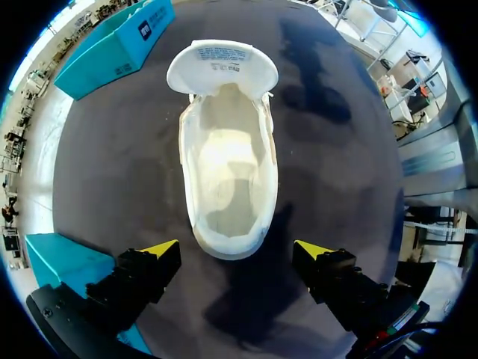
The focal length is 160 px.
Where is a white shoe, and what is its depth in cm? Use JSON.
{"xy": [211, 69], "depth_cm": 9.5}
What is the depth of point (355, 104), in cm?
24.6
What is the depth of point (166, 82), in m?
0.24
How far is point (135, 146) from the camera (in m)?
0.23
